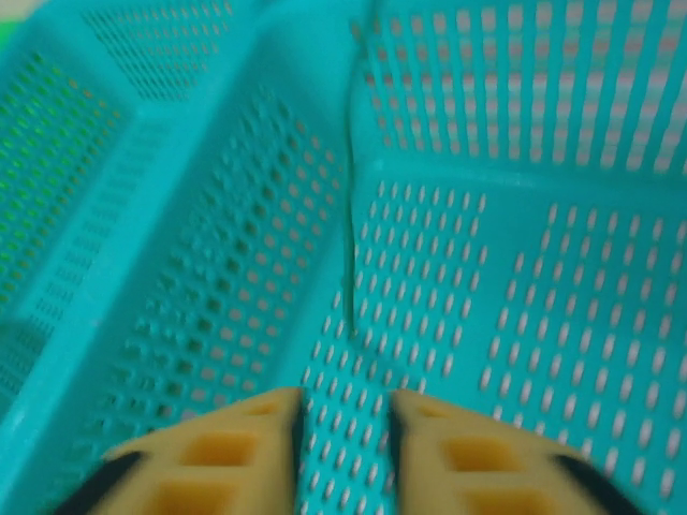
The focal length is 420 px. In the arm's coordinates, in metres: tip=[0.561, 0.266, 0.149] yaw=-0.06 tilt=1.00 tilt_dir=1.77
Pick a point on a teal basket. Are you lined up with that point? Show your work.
Teal basket: at (175, 185)
Spot straight below the gripper: (445, 444)
Offset right in the image ≈ -0.087 m
Offset up in the image ≈ 0.099 m
Image right, in the arm's axes = (cos(yaw), sin(yaw)) = (cos(-0.06), sin(-0.06)) = (0.998, -0.060)
Image up, in the arm's axes = (-sin(yaw), cos(yaw)) = (0.060, 0.998)
Move = offset right * image right + offset up * image up = -0.087 * (0.998, -0.060) + 0.099 * (0.060, 0.998) = (-0.081, 0.104) m
Target = tip + move = (0.561, 0.266) + (-0.081, 0.104) = (0.480, 0.370) m
Length of the move = sqrt((-0.081)^2 + 0.104^2) = 0.132 m
Lined up (within 0.02 m)? 0.132 >= 0.02, so no
